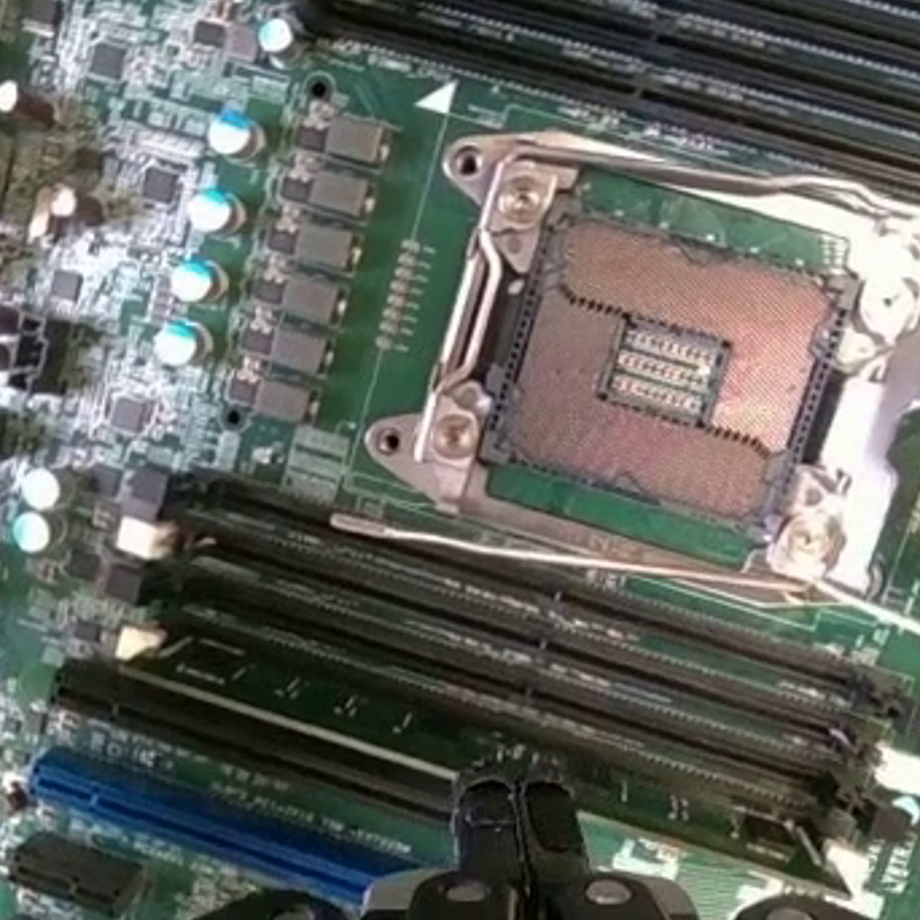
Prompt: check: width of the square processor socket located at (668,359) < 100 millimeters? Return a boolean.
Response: true

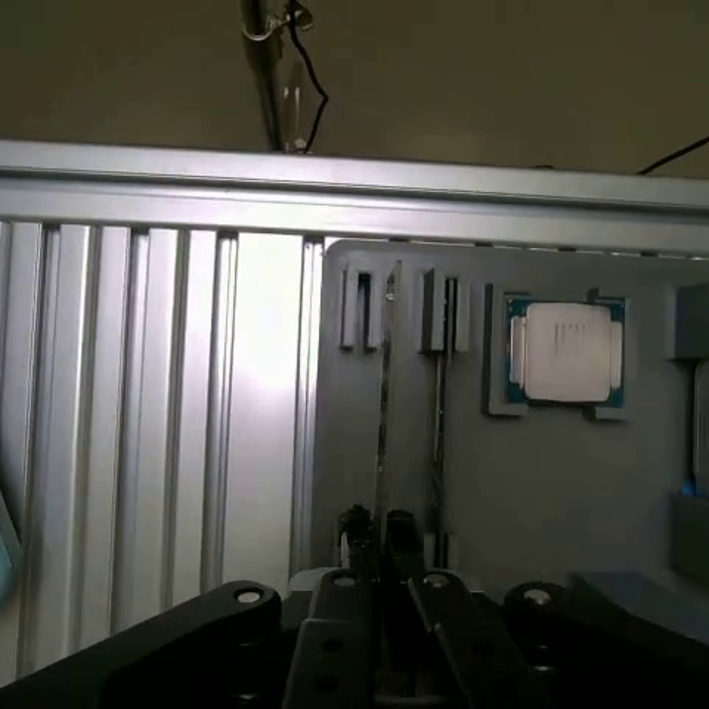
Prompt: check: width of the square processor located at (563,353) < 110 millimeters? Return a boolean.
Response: true

